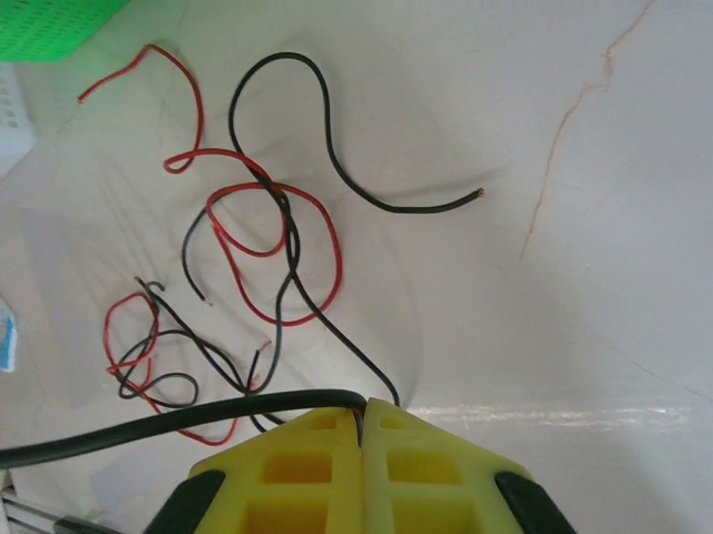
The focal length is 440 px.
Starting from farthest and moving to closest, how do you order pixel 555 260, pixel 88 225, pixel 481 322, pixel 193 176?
pixel 88 225 → pixel 193 176 → pixel 481 322 → pixel 555 260

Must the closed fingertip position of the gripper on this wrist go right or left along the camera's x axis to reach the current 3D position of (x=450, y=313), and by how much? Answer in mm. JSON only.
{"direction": "right", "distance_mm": 46}

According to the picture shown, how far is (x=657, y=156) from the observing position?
0.160 m

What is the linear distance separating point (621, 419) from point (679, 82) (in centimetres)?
13.2

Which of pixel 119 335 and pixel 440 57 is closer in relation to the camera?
pixel 440 57

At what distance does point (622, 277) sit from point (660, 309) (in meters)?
0.018

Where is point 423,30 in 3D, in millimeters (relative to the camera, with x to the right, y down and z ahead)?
(32, -109, 200)

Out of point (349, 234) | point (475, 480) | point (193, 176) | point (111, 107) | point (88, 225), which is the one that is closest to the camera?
point (475, 480)

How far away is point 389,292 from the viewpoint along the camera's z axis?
23.3 centimetres

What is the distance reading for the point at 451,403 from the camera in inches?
8.81

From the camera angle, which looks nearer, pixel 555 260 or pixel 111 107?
pixel 555 260

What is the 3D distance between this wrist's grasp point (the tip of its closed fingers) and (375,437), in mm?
20

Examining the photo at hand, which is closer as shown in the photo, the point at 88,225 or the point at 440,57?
the point at 440,57

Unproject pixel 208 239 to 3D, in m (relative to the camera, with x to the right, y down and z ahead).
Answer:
(-0.102, -0.019, 0.307)

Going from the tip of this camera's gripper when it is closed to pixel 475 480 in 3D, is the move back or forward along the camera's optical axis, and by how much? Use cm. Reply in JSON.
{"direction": "back", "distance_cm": 3.2}

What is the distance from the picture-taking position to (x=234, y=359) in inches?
12.35

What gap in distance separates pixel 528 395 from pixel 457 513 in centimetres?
15.8

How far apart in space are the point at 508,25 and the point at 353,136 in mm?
87

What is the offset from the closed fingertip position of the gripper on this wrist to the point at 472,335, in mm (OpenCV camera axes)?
(56, -1, 118)

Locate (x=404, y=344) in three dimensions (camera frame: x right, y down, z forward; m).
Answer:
(0.027, 0.041, 0.233)

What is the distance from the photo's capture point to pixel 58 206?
1.393 feet

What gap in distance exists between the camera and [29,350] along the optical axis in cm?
52.5

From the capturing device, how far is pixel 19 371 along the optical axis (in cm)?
55.6

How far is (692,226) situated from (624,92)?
0.055 m

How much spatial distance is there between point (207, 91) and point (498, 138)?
0.194 meters

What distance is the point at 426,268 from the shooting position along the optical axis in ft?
0.720

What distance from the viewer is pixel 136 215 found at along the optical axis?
352mm
